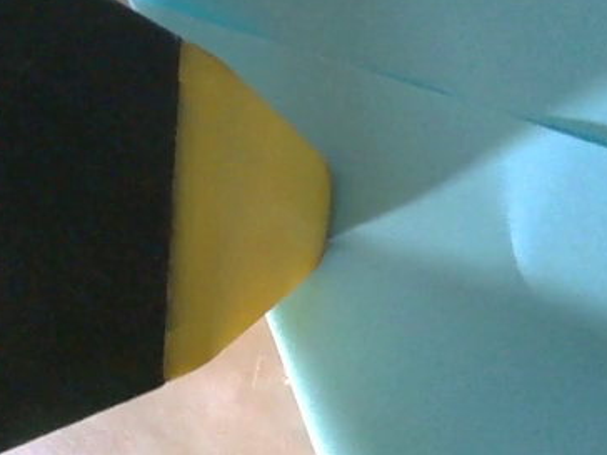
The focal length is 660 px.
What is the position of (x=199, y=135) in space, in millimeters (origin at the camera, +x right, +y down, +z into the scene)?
(-11, -9, 68)

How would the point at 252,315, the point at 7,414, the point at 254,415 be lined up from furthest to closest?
1. the point at 254,415
2. the point at 252,315
3. the point at 7,414

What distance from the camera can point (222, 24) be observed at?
11.1cm

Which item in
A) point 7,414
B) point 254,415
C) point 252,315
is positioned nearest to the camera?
point 7,414

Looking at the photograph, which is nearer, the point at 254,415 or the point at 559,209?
the point at 559,209

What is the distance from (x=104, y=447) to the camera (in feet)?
0.45

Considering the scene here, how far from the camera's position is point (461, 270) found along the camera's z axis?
0.09 meters

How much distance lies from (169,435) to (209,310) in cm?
6.4

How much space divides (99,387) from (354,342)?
0.154 ft

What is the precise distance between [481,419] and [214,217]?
1.92 inches

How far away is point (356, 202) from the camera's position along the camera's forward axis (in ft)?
0.33

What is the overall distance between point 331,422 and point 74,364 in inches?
2.10

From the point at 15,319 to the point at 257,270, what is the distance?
1.18 inches

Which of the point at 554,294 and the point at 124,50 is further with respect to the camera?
the point at 554,294

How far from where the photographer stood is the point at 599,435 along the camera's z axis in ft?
0.27

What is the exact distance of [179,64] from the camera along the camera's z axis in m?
0.07

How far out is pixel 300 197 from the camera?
89 mm

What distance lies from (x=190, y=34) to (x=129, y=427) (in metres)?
0.08

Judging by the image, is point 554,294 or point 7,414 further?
point 554,294

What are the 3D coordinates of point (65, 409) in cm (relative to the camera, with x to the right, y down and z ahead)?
(-2.4, 1.8, 6.2)

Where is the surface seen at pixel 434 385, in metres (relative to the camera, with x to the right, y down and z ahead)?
(0.019, 0.023, 0.095)

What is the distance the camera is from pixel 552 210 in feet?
0.28

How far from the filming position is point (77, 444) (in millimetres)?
141
